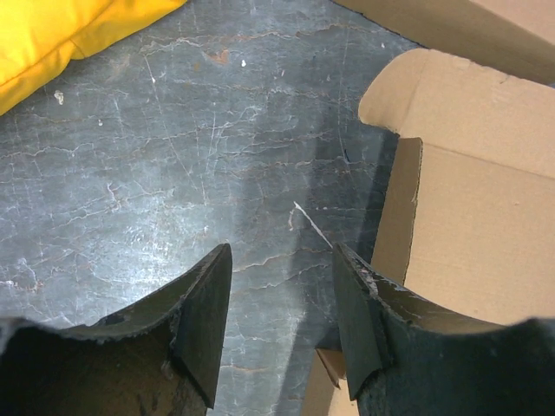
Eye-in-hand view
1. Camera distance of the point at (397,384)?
Roughly 6.2cm from the viewpoint.
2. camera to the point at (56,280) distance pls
The depth is 26.4cm.
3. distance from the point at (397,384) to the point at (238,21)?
Looks like 28.6cm.
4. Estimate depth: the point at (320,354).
Approximately 29.3cm.
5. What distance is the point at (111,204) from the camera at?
Its depth is about 26.7cm.
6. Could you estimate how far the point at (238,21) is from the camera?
Around 27.3cm.
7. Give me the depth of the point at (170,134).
Approximately 27.1cm.
